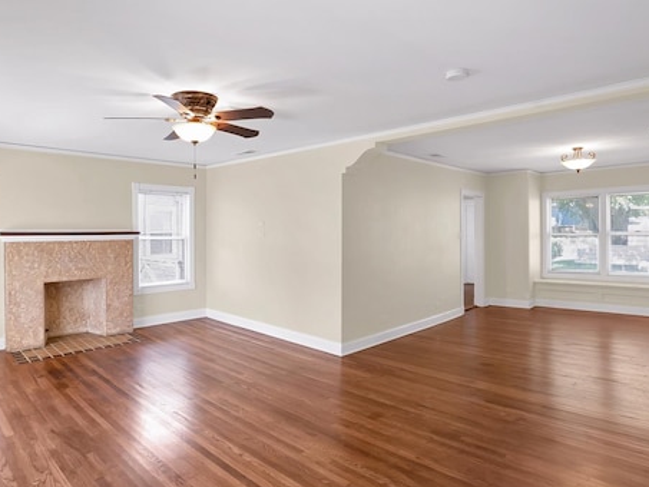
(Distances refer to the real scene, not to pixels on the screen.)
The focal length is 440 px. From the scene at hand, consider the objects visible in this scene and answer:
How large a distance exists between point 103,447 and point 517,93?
156 inches

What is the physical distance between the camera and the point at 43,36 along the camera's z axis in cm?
227

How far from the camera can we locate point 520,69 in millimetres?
2902

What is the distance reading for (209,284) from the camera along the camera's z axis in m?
7.17

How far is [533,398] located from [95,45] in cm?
432

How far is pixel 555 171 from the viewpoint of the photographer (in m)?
8.33

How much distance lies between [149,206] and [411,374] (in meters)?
4.56

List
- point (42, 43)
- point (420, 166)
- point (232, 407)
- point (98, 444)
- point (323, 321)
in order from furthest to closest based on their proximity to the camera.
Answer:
1. point (420, 166)
2. point (323, 321)
3. point (232, 407)
4. point (98, 444)
5. point (42, 43)

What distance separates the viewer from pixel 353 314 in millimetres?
5340

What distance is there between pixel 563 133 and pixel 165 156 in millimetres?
5137

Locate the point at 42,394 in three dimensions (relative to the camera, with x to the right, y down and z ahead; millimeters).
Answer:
(-2567, 1370, 3829)

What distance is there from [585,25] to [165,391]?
413cm

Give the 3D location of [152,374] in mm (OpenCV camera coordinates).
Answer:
(-1789, 1356, 4435)

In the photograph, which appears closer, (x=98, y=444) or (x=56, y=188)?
(x=98, y=444)

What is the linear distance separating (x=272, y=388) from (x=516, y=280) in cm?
594

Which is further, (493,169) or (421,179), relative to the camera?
(493,169)

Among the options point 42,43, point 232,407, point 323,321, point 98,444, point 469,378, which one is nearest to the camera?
point 42,43

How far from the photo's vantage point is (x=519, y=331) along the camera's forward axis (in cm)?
651

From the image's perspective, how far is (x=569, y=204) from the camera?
852 cm

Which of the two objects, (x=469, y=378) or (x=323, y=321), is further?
(x=323, y=321)

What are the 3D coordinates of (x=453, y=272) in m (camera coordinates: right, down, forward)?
(2.13, 0.48, 7.40)

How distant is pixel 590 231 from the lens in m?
8.31

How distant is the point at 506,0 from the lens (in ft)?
6.68
